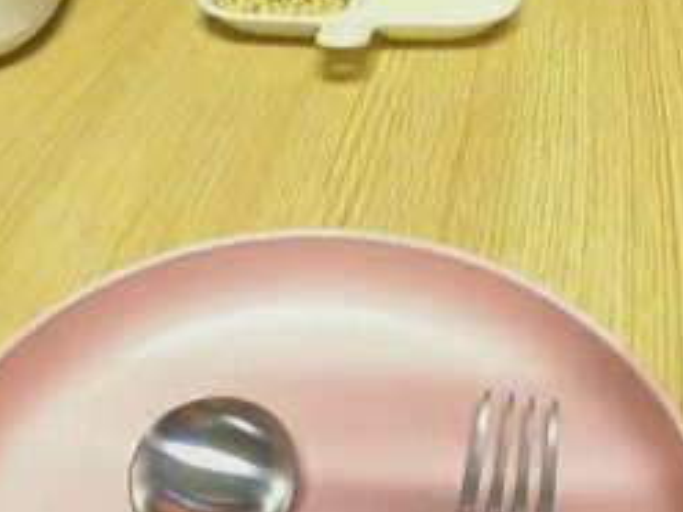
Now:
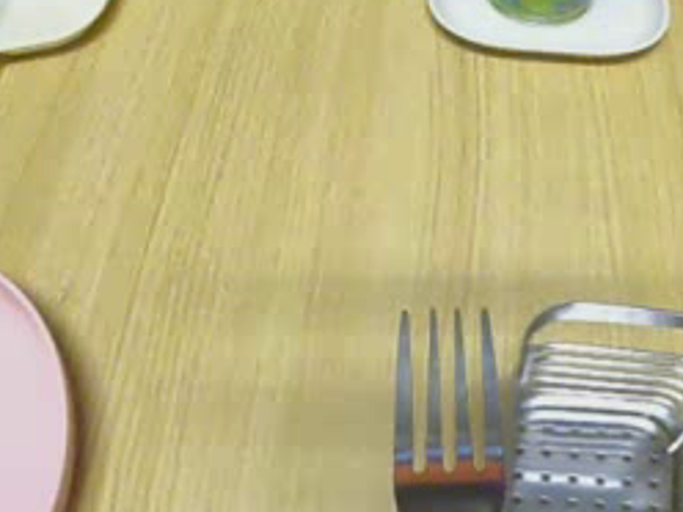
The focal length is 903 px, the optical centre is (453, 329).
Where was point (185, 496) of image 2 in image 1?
out of view
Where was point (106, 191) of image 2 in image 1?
[592, 208]
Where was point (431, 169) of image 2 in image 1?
out of view
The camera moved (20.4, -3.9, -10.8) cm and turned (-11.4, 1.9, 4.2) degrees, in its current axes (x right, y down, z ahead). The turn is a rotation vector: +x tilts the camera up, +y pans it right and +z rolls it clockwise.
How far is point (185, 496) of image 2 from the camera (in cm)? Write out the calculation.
Same point in image 1: out of view, so can't triangulate
Estimated depth: about 34.0 cm
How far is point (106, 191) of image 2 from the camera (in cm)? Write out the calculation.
Same point in image 1: (592, 208)
Lens distortion: too large to triangulate
Estimated depth: about 41.6 cm
